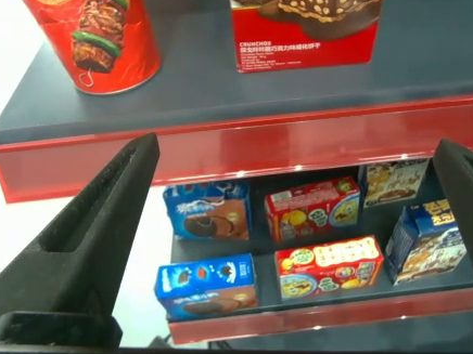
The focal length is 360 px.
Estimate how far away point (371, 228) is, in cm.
60.3
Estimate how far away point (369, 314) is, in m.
0.555
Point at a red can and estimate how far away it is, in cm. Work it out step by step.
Position in the image: (86, 5)
Edges: (47, 35), (144, 5)
Size in the image = √((144 − 47)² + (35 − 5)²) = 102 px
Physical size ≈ 6.3 cm
Distance from the camera = focal length × physical size / size in the image = 360 × 6.3 / 102 = 22.2 cm
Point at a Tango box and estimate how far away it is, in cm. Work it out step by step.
Position in the image: (305, 11)
Edges: (233, 21), (378, 21)
Size in the image = 378 − 233 = 145 px
Physical size ≈ 9.5 cm
Distance from the camera = focal length × physical size / size in the image = 360 × 9.5 / 145 = 23.6 cm
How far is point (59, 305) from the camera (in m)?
0.069
